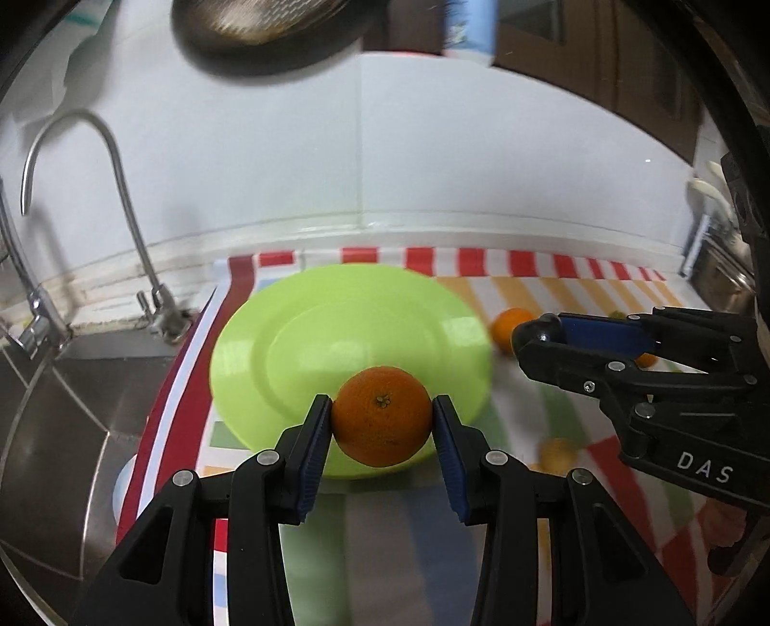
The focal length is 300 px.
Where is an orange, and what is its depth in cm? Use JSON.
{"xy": [380, 411], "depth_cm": 10.0}
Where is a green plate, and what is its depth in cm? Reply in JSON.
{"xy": [322, 324], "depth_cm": 25.5}
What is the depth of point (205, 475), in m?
0.15
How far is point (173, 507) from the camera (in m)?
0.05
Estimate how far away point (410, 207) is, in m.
0.32
